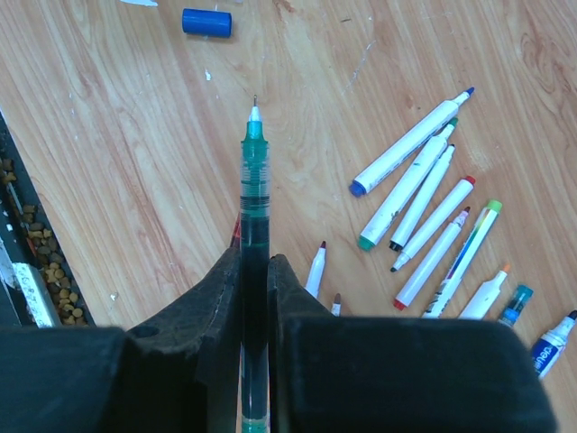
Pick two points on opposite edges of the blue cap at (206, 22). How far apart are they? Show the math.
Actual span: about 3.2 cm
Endpoints: (182, 21), (232, 25)
Span in the image = sqrt((232 - 182)^2 + (25 - 21)^2) = 50 px
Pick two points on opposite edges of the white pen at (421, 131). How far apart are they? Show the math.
Actual span: about 11.2 cm
Endpoints: (352, 193), (471, 87)
Span in the image = sqrt((471 - 352)^2 + (193 - 87)^2) = 159 px
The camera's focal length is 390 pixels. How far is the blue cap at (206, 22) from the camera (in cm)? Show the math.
Depth = focal length * actual span / span in the image = 390 * 3.2 / 50 = 25.0 cm
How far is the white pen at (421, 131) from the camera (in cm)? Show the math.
Depth = focal length * actual span / span in the image = 390 * 11.2 / 159 = 27.5 cm
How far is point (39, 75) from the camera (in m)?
0.256
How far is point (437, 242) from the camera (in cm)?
26.9
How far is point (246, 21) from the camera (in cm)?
26.3
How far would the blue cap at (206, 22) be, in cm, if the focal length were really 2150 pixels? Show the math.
Depth = focal length * actual span / span in the image = 2150 * 3.2 / 50 = 137.6 cm
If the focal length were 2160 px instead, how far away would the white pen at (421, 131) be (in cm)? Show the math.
Depth = focal length * actual span / span in the image = 2160 * 11.2 / 159 = 152.2 cm
